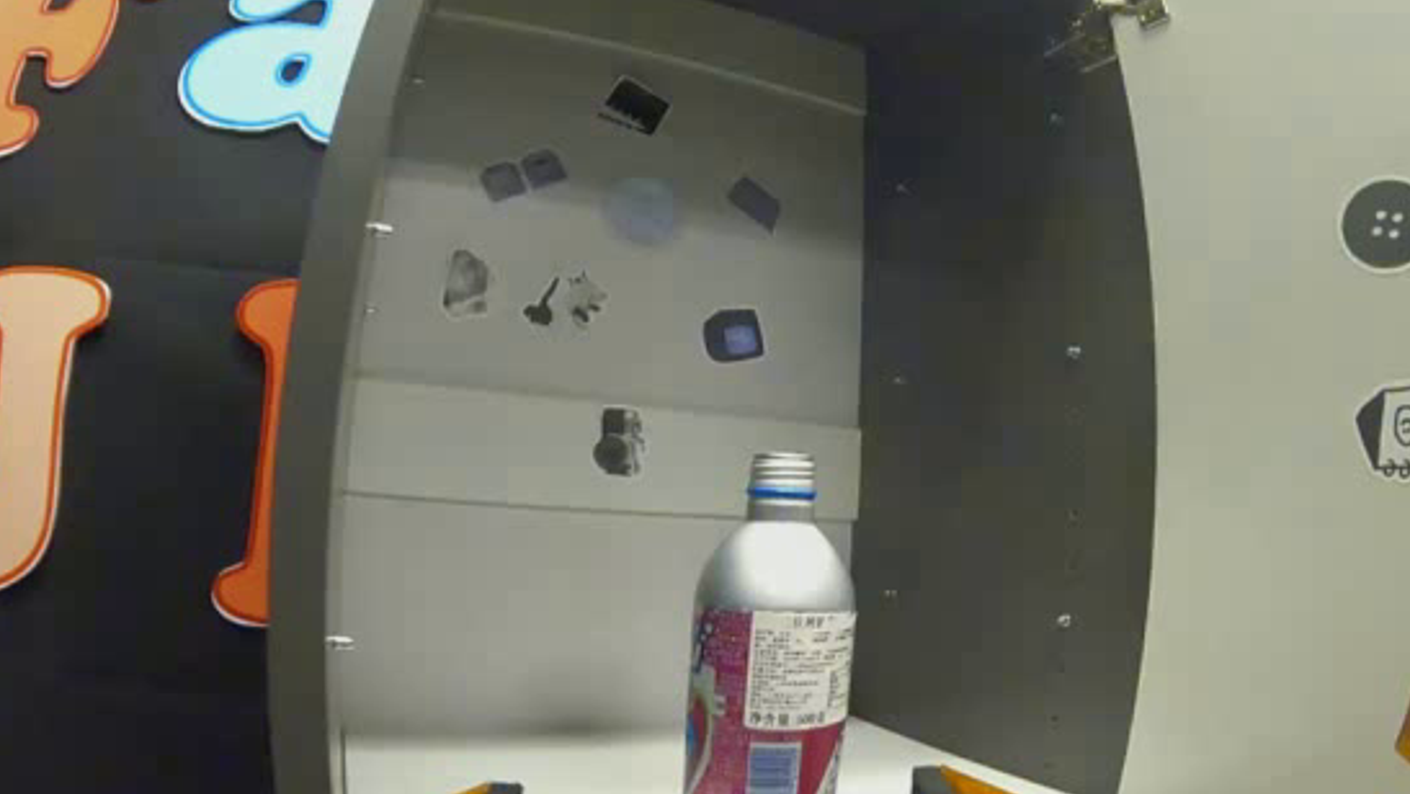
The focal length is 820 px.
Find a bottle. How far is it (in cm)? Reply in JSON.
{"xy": [766, 717], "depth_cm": 29.2}
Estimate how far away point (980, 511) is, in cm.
46.8
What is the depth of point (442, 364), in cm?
48.4
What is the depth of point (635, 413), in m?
0.524
